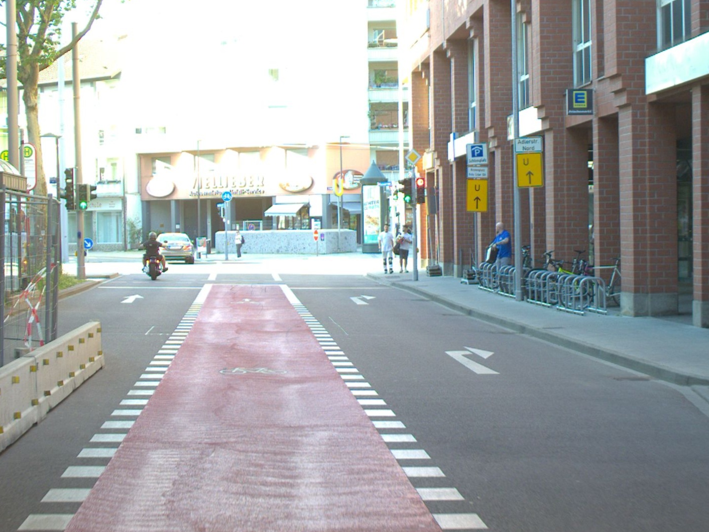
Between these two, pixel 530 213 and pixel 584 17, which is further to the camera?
pixel 530 213

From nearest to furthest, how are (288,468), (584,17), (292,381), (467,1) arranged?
1. (288,468)
2. (292,381)
3. (584,17)
4. (467,1)

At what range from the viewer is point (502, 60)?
147 ft

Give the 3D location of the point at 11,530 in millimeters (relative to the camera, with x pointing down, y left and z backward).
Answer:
(1405, 1836, -9181)

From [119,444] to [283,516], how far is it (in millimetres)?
3546

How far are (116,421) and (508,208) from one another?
34.4 metres

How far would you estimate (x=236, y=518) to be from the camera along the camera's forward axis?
31.6 feet

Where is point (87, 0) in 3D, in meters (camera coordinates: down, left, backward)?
(-8.78, 8.88, -57.10)

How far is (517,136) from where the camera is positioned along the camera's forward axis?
4447 cm

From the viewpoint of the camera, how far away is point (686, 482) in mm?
11113

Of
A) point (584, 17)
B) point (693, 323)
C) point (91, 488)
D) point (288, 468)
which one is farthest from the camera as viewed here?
point (584, 17)

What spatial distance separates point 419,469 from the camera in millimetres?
11531

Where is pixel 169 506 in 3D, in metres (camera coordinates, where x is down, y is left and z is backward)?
(1.40, 1.08, -10.05)

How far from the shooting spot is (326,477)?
441 inches

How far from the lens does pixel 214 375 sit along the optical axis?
19.3m

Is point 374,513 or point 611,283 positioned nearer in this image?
point 374,513

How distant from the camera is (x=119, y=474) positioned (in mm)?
11313

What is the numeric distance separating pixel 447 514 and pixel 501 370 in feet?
33.2

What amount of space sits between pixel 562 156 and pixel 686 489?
26.9 m

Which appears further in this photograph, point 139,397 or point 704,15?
point 704,15

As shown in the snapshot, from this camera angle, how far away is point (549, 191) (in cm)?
4117

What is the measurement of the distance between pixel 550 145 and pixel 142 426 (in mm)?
24117

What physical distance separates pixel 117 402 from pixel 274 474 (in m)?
5.06
